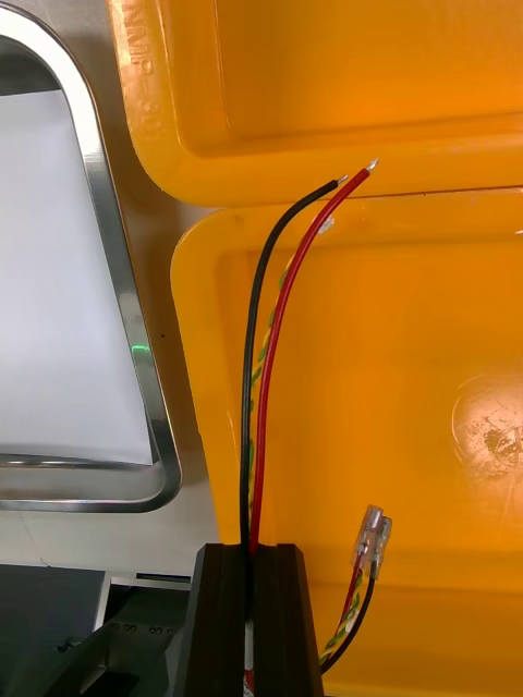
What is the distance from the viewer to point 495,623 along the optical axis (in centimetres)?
29.0

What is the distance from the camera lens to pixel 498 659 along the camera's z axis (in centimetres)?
27.2

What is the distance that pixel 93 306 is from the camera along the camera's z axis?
0.236 m

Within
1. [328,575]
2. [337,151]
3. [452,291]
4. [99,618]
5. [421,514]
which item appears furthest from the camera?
[99,618]

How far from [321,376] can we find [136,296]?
4.31 inches

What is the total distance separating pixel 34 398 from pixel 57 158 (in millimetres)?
147

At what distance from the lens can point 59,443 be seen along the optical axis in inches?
11.27

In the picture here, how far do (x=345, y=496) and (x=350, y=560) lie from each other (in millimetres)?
62

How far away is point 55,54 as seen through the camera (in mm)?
158

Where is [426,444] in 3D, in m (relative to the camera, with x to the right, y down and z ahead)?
(0.104, 0.058, 0.255)

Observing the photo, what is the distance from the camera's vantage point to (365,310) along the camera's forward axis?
0.222 metres

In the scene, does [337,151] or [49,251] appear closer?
[337,151]

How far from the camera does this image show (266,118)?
18.7 cm

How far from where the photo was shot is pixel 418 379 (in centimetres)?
23.6

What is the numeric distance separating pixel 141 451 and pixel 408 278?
192 millimetres

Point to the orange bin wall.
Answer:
(327,142)

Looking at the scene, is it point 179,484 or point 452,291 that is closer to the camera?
point 452,291

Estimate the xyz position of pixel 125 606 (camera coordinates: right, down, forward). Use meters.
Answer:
(-0.180, 0.367, 0.606)
